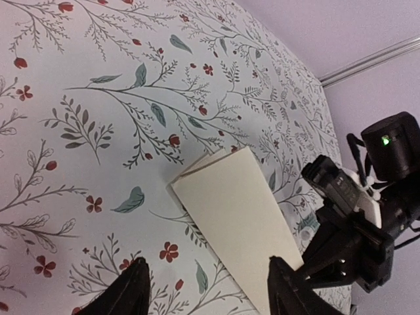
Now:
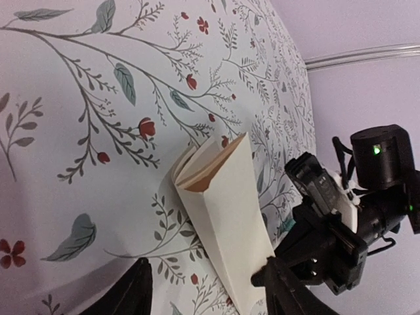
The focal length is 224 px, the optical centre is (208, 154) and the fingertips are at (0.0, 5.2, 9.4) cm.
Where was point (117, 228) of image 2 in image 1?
[157, 198]
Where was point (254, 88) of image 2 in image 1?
[259, 109]
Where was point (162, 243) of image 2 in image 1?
[187, 213]
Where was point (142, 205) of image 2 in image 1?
[173, 186]
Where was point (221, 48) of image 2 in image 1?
[225, 83]
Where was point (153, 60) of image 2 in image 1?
[174, 99]
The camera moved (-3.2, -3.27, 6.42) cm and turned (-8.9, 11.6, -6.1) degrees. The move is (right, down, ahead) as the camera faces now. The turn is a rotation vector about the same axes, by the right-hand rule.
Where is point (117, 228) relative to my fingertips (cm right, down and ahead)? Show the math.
Same point in image 1: (157, 198)
Lens distortion: too large to triangulate
Estimated depth ~ 9.5 cm
Right of the camera ~ -4.3 cm
Down from the camera ~ 3.5 cm
Offset = (right, down, depth) - fingertips = (-4.3, 3.5, 9.5) - (0.0, 5.2, 9.4) = (-4.3, -1.7, 0.1) cm
Between the fingers? maybe
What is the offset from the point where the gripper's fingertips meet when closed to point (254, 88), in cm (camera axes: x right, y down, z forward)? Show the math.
Same point in image 1: (259, 109)
Lens distortion: small
With the camera's turn undone = (259, 109) rotated by (8.9, -11.6, 6.1) degrees = (220, 77)
Parallax in x = 220 - 254 = -34 px
Pixels from centre = 220 - 208 = 12 px
Depth = (focal length * move right - pixels from centre * move ahead) / parallax = (224 * (-3.2) - 12 * 6.42) / (-34) = (-716.8 - 77.04) / (-34) = -793.84 / (-34) = 23.3 cm
Right of the camera ~ 5.1 cm
Down from the camera ~ -7.2 cm
Offset = (right, down, depth) - fingertips = (5.1, -7.2, 23.3) - (0.0, 5.2, 9.4) = (5.1, -12.4, 13.9) cm
Between the fingers? no
